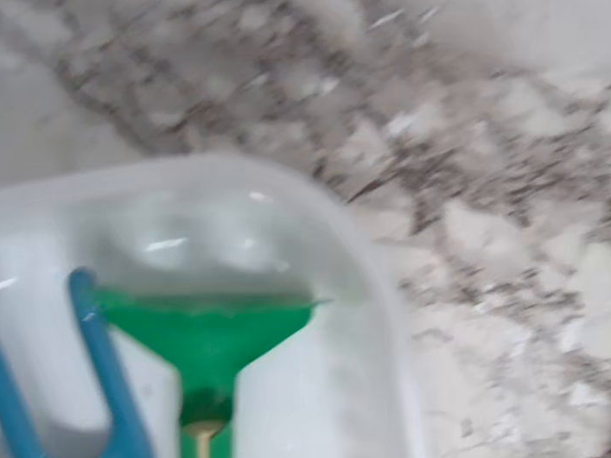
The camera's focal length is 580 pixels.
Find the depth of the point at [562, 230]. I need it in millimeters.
232
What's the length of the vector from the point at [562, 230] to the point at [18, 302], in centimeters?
20.4
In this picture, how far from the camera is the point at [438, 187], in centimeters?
22.3
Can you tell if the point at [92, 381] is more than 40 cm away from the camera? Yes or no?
no
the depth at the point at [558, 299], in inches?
9.1
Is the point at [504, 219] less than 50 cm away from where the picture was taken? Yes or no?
yes
